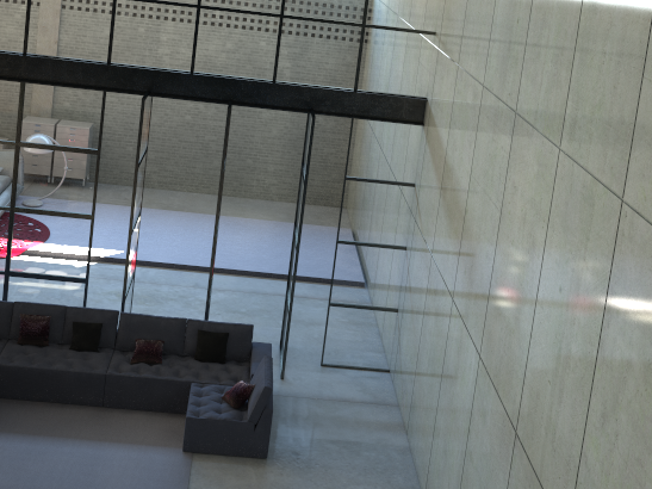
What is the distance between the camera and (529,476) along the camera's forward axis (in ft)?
26.7

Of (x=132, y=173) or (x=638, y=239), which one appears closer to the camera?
(x=638, y=239)

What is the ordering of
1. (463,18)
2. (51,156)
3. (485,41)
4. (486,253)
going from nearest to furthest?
(486,253)
(485,41)
(463,18)
(51,156)

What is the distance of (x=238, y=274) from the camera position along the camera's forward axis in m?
17.8

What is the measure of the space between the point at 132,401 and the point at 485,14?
6203 millimetres

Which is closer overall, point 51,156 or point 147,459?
point 147,459

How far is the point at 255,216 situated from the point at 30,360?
28.3ft

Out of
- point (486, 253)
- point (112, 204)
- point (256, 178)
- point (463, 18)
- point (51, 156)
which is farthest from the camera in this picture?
point (256, 178)

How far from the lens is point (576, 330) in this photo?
7.27 m

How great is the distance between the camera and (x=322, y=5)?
1330cm

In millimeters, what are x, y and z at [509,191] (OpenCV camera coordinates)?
(1609, -467, 9232)

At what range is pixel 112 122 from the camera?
21550mm

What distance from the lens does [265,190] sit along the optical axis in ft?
72.8

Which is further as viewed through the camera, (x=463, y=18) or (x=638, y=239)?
(x=463, y=18)

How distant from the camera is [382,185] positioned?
14.1 meters

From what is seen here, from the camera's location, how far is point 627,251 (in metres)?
6.42

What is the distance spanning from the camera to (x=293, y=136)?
71.7 ft

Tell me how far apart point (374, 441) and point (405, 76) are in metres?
4.55

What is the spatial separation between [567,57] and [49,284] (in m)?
8.72

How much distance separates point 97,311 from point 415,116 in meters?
4.78

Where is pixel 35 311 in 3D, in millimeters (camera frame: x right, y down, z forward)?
(-3617, 811, 13362)

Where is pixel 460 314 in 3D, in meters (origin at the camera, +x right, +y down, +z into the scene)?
(1.35, 0.68, 10.81)

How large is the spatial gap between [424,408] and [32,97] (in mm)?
6271
